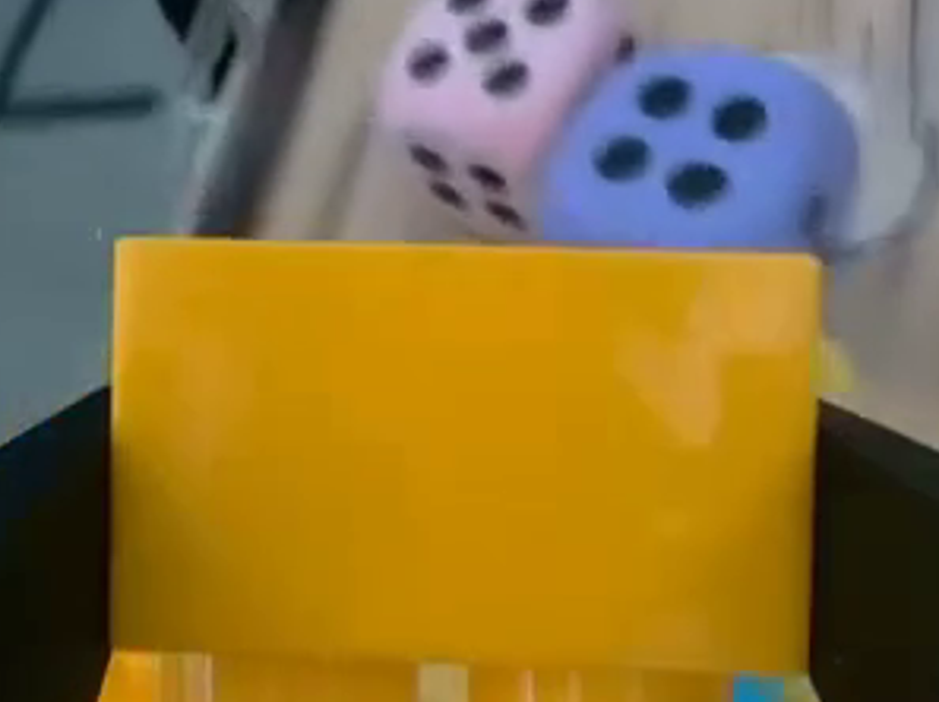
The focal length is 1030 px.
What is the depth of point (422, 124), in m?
0.37
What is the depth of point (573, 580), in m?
0.09
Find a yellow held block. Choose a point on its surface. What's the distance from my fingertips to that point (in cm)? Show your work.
Where the fingertips would meet: at (455, 442), depth ≈ 11.0 cm
Yellow held block: at (469, 485), depth ≈ 9.1 cm
Ahead = object depth - fingertip depth = 9.1 - 11.0 = -1.9 cm
Right of the fingertips ≈ 0.0 cm
Down from the fingertips ≈ 0.1 cm
Straight-line distance = √(ahead² + right² + down²) = √((-1.9)² + 0.0² + 0.1²) = 1.9 cm
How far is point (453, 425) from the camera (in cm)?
9.1
